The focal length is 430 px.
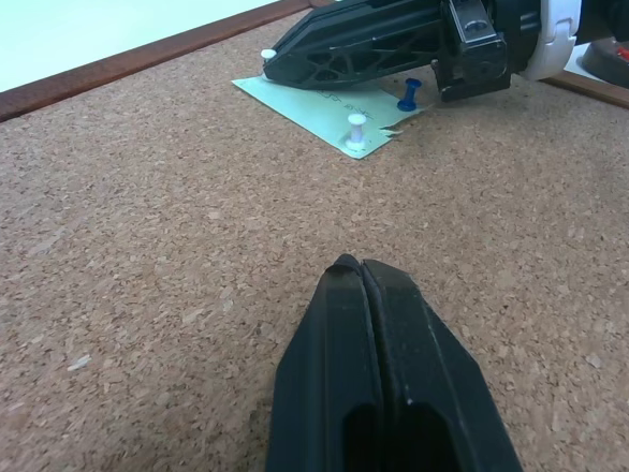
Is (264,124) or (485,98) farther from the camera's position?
(485,98)

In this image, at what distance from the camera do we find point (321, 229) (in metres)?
0.127

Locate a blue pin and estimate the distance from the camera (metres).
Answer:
[411, 92], 0.177 metres

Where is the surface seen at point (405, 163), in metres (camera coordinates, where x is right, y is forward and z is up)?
(0.033, 0.153, 0.026)

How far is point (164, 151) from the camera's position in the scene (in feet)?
0.493

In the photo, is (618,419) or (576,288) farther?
(576,288)

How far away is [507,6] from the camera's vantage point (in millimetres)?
148

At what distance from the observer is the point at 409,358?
0.064m

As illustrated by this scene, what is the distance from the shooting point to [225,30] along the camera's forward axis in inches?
9.10

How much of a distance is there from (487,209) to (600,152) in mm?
71

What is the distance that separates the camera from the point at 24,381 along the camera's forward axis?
0.295 feet

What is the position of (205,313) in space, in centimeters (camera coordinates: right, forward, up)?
(-2.7, 10.4, -1.9)

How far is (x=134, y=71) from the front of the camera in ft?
0.636

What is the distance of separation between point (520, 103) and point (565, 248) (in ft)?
0.315

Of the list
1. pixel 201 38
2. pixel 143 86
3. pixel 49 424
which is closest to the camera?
pixel 49 424

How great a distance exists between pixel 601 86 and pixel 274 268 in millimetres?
204

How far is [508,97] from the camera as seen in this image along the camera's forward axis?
7.77 inches

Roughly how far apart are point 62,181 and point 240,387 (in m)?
0.093
